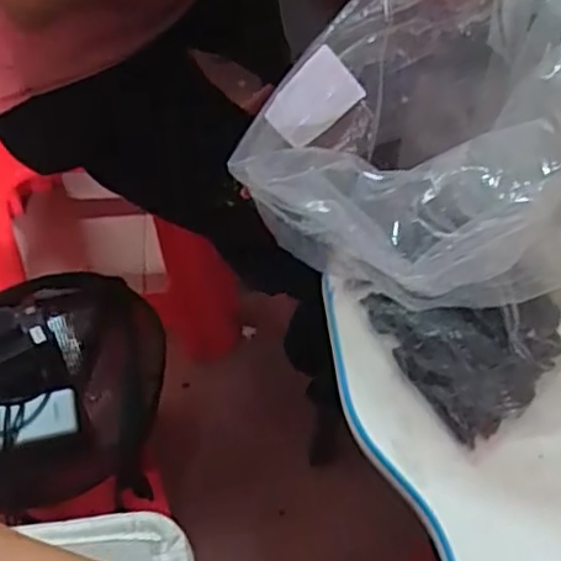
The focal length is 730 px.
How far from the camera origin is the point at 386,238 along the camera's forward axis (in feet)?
1.328

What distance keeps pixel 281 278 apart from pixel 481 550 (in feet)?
1.485

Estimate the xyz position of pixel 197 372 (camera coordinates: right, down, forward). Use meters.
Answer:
(-0.134, 0.149, 1.200)

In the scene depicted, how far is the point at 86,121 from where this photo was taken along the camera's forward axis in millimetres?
771

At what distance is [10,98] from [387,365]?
51.3 cm

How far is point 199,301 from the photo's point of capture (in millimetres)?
1276

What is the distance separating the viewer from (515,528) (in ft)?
1.362

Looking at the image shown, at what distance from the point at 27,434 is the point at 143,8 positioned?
1.469 feet

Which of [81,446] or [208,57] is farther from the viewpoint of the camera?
[208,57]

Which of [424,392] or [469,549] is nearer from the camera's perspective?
[469,549]

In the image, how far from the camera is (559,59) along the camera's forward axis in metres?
0.364

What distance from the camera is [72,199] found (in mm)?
1348

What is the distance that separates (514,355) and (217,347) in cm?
87.5

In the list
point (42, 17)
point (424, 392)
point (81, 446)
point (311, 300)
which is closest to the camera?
point (424, 392)

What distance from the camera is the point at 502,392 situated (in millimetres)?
451

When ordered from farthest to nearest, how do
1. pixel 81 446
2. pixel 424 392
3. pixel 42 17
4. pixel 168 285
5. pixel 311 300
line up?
1. pixel 168 285
2. pixel 311 300
3. pixel 81 446
4. pixel 42 17
5. pixel 424 392

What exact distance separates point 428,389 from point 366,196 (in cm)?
12.8

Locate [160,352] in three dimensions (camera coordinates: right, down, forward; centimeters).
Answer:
(-13.2, 7.8, 81.5)

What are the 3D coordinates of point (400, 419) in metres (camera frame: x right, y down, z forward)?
(0.073, 0.085, 0.450)

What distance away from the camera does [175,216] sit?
0.812 metres

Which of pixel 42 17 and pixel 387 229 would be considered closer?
pixel 387 229

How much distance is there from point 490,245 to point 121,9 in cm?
49.7

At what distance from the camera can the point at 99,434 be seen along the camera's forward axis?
0.732 metres
